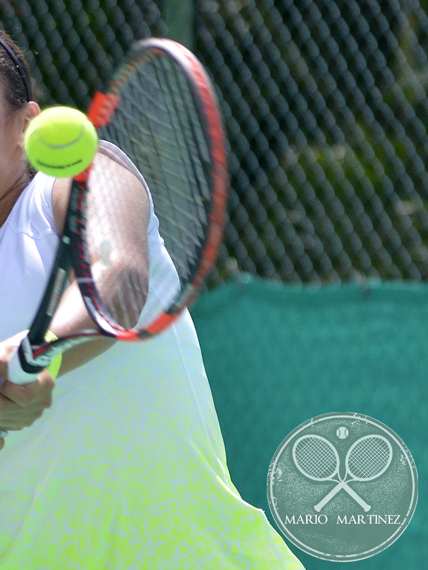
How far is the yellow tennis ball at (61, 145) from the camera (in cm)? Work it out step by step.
Edge pixels: (23, 141), (98, 141)
Physical span: about 7.0 cm
Span in pixels = 98 - 23 = 75 px
Focal length: about 7280 px
Depth = focal length * physical span / span in pixels = 7280 * 7.0 / 75 = 679.5 cm
